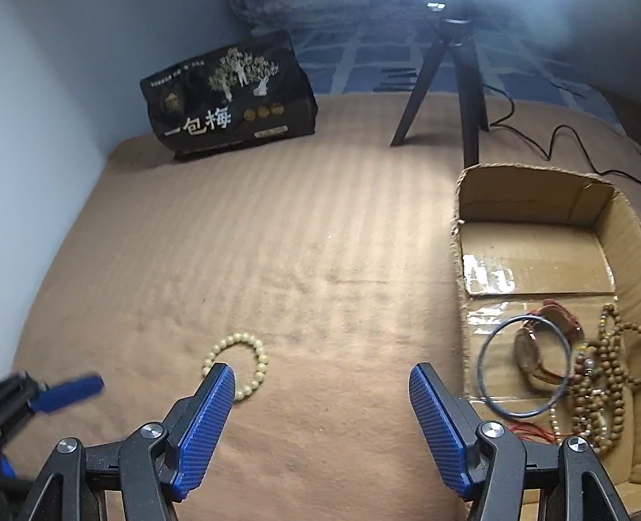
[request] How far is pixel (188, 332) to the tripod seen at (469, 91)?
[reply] 34.9 cm.
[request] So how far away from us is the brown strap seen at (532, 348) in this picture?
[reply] 16.9 cm.
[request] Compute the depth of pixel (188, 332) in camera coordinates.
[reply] 27.6 cm.
